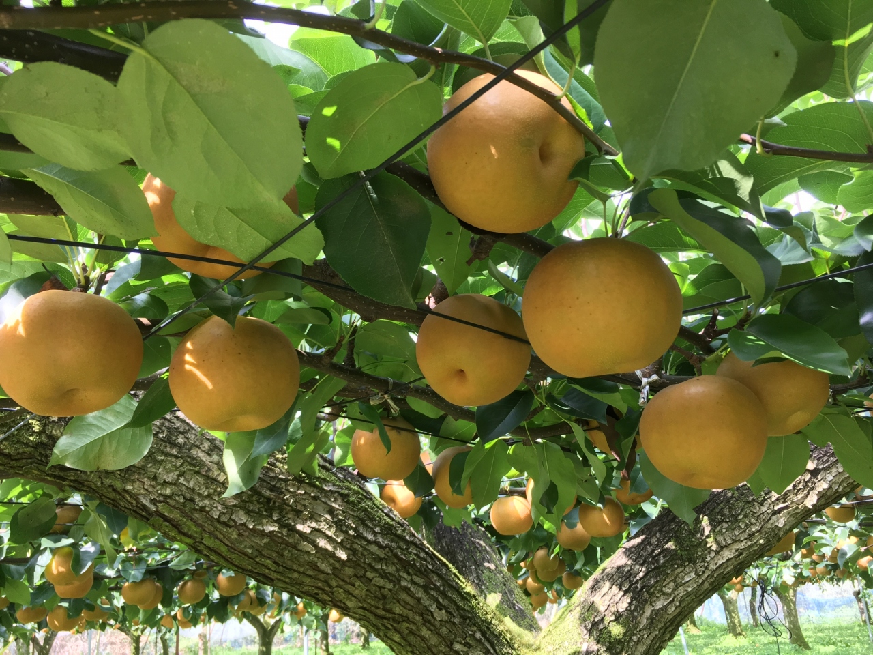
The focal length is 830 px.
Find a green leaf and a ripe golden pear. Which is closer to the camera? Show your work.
Green leaf: pixel (211, 117), depth ≈ 40.0 cm
Ripe golden pear: pixel (601, 306), depth ≈ 53.2 cm
Comparison: 40.0 < 53.2
Closer: green leaf
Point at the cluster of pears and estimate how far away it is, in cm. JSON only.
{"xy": [729, 419], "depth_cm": 62.3}
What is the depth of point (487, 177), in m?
0.502
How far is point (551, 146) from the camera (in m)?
0.513
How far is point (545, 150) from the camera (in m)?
0.515
